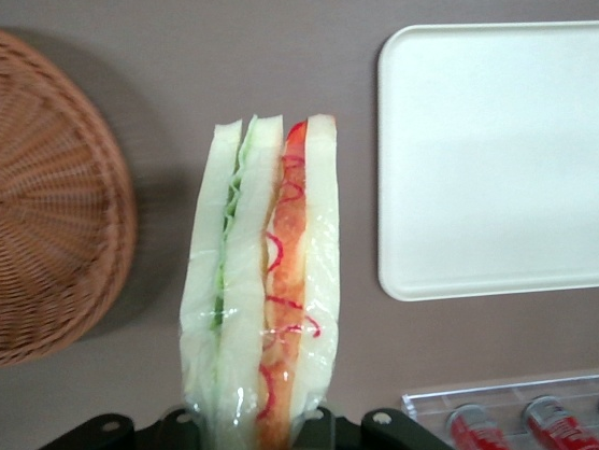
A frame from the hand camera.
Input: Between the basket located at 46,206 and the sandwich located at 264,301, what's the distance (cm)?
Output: Around 34.2 centimeters, point to point.
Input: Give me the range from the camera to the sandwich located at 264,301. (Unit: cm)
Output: Depth: 12.8 centimeters.
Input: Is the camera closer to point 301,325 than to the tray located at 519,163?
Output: yes
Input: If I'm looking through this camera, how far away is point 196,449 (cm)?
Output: 10.4 centimeters or so.
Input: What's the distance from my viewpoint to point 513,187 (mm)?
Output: Close to 413 millimeters.
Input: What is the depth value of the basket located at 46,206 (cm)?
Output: I'd say 38.8 centimeters.
